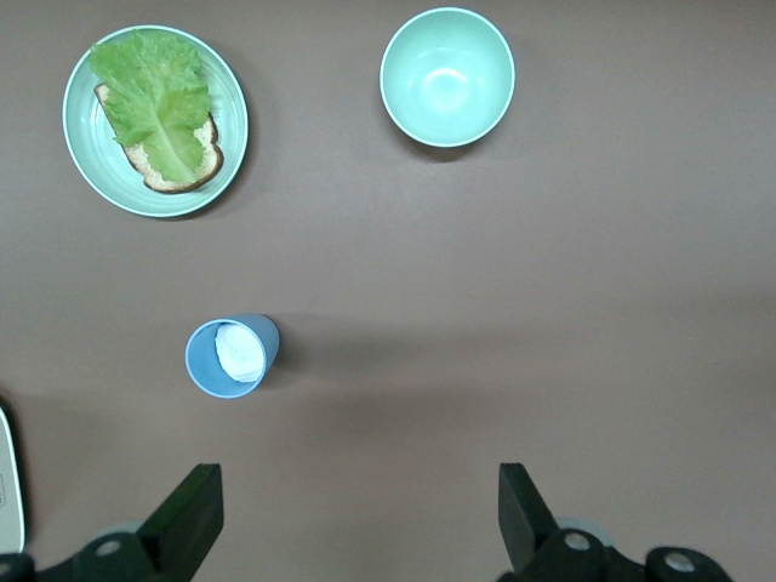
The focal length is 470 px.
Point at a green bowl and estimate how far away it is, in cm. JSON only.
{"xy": [449, 63], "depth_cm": 49.9}
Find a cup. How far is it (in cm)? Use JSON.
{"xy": [203, 364], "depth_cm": 49.1}
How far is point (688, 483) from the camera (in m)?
0.577
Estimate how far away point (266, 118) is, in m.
0.518
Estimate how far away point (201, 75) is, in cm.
50.1
